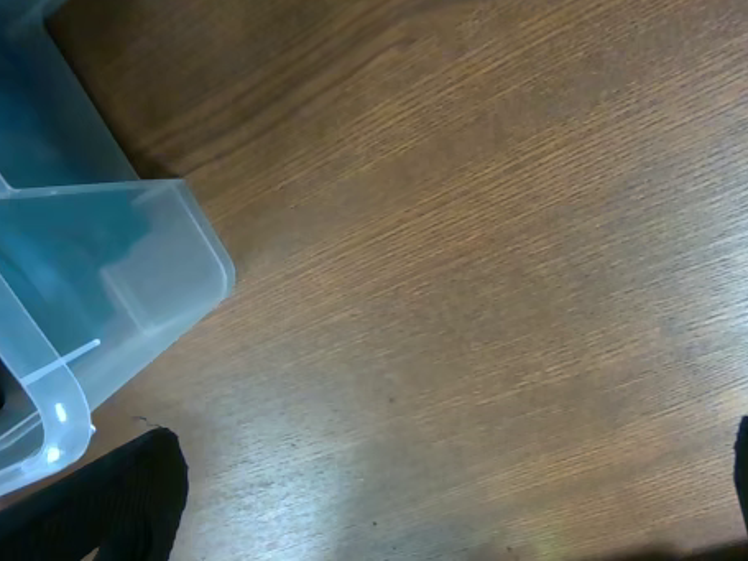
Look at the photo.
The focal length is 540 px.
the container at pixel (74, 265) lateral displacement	167 millimetres left
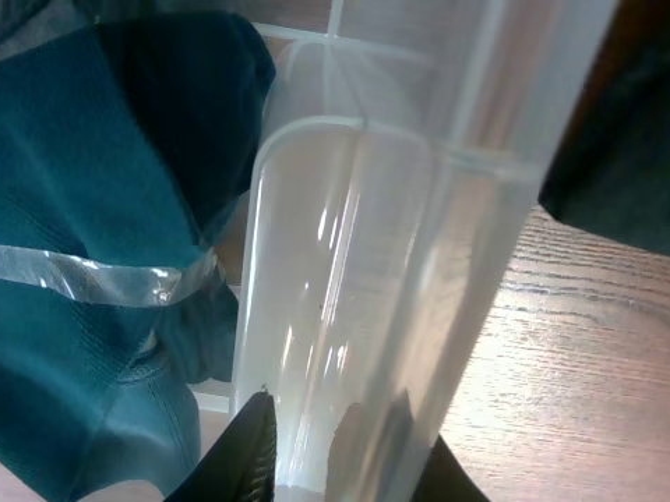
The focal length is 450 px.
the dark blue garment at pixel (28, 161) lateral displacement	67 millimetres left
